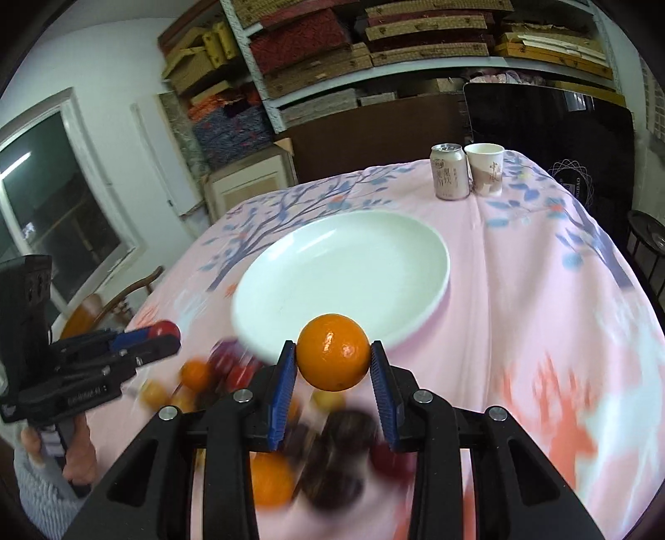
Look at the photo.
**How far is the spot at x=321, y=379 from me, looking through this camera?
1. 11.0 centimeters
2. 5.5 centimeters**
1. 11.0 centimeters

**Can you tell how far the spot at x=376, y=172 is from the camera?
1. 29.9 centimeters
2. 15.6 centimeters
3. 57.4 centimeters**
3. 57.4 centimeters

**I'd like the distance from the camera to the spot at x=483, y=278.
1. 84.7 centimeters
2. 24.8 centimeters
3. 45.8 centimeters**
2. 24.8 centimeters

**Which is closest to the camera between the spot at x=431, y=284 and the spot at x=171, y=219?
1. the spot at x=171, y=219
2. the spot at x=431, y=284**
2. the spot at x=431, y=284

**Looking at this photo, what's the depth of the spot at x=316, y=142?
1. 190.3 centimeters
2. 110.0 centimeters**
2. 110.0 centimeters

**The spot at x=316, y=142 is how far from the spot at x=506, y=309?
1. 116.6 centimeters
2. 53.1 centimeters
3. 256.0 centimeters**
1. 116.6 centimeters

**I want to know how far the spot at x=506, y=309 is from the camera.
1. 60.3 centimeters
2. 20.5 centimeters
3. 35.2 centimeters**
2. 20.5 centimeters

